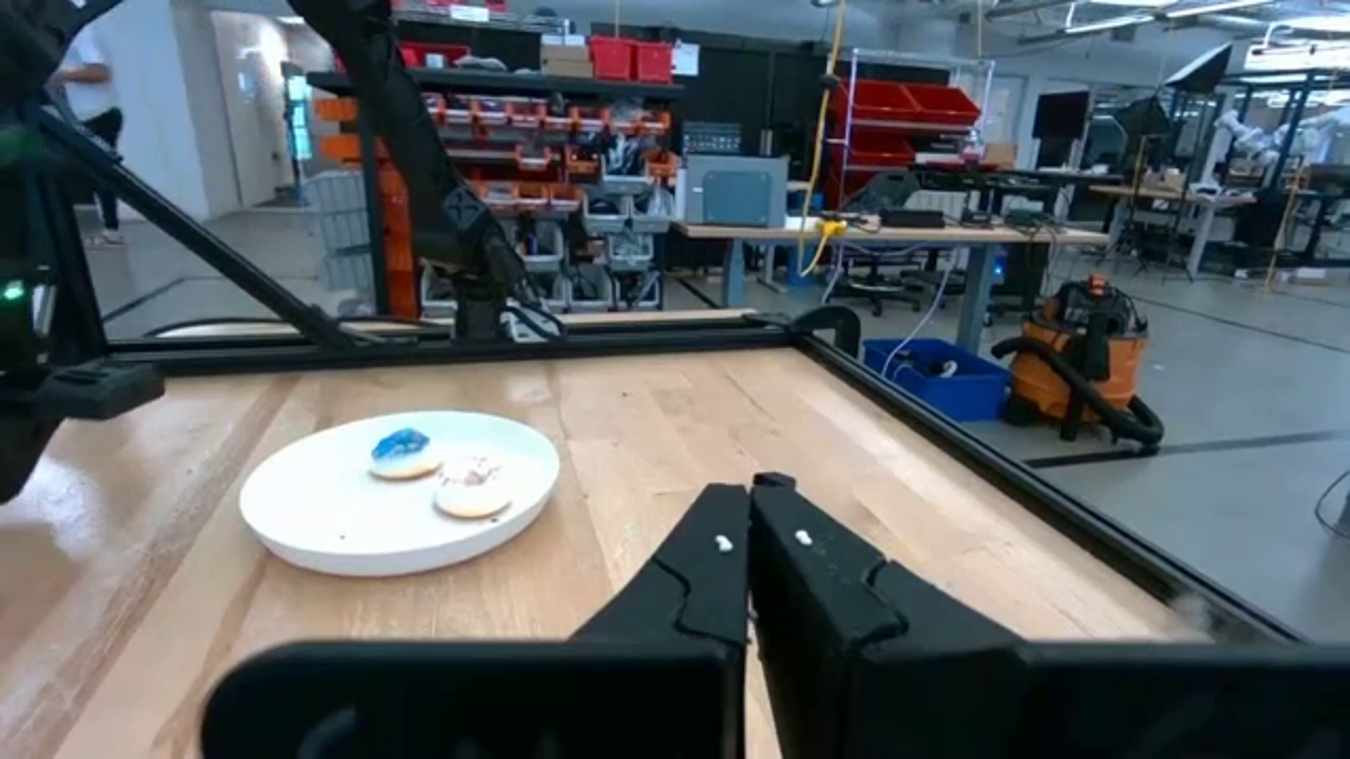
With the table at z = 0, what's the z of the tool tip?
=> I'd estimate 19.2 cm.
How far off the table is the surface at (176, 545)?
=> It's 0.0 cm up.
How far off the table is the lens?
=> The camera is at 24.8 cm.
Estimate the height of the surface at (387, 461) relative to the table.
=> Its height is 2.1 cm.
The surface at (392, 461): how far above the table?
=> It's 2.1 cm up.
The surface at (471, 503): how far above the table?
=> It's 1.9 cm up.
